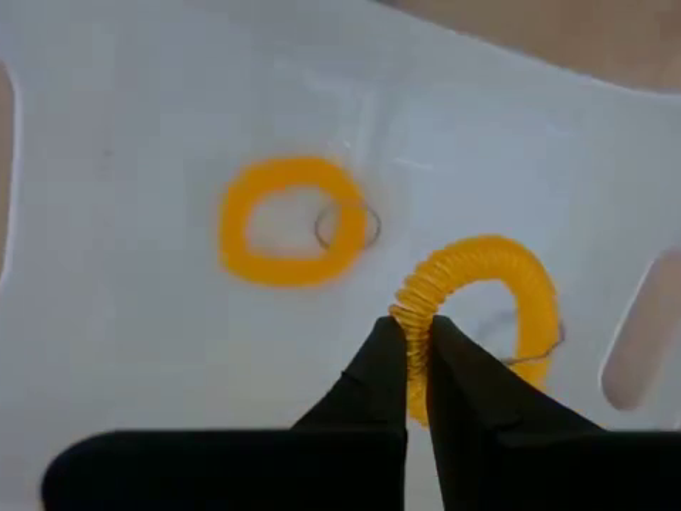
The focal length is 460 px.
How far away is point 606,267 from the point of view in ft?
0.646

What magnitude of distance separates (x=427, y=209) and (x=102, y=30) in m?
0.123

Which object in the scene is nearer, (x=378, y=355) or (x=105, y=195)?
(x=378, y=355)

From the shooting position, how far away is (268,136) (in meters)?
0.161

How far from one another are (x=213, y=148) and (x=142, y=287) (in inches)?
2.29

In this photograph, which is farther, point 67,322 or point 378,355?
point 67,322

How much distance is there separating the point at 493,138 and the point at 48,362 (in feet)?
0.618

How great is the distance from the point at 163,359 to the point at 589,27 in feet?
0.672

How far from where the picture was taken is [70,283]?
16.9 centimetres

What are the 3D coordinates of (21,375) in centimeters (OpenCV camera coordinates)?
(-12.0, 4.5, 17.8)

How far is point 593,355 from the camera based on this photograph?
212 mm

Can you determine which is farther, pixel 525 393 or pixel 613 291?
pixel 613 291

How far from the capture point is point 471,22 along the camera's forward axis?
0.157 metres

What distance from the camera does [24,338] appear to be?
0.571ft

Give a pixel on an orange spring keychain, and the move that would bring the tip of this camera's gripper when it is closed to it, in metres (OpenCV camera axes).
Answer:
(478, 305), offset (0.042, 0.002, 0.082)

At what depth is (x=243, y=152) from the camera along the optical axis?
16.1 centimetres

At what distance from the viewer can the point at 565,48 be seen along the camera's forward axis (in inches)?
6.46

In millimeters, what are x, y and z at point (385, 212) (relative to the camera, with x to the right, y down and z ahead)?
(17, -16, 174)
